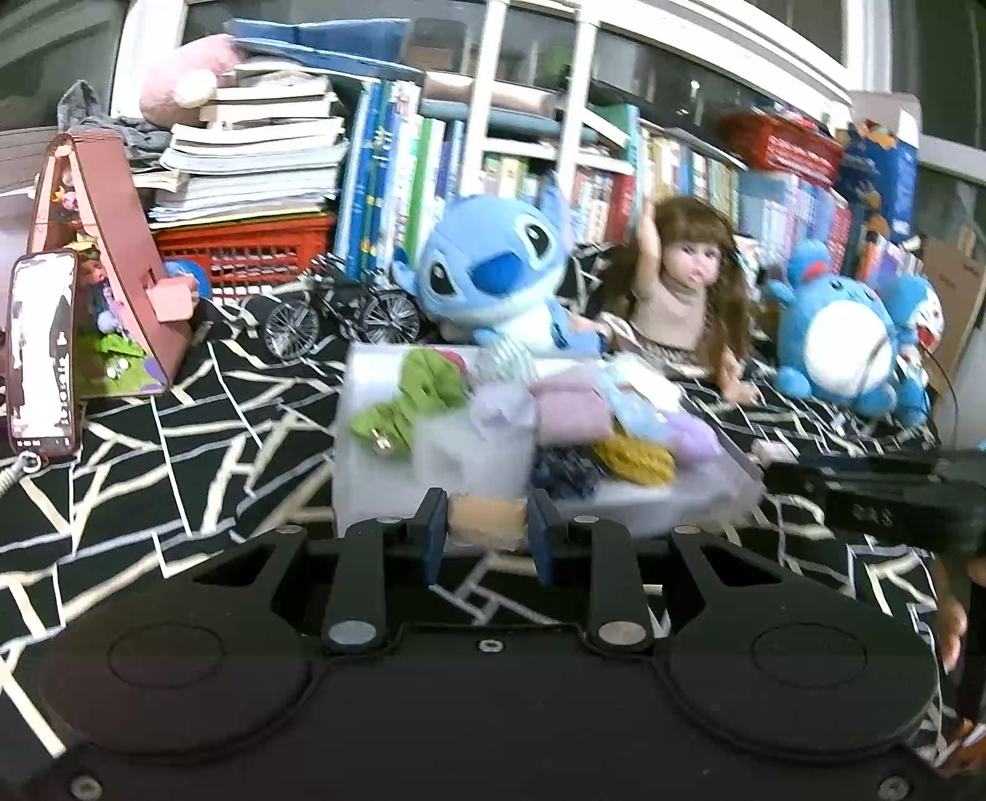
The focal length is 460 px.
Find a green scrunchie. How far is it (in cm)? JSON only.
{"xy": [409, 394], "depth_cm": 28.6}
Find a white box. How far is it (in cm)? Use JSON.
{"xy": [376, 486], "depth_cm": 28.3}
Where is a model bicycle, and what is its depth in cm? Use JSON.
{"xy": [336, 314], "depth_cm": 45.5}
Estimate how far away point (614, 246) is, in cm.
53.5
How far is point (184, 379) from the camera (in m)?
0.37
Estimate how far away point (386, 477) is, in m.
0.29
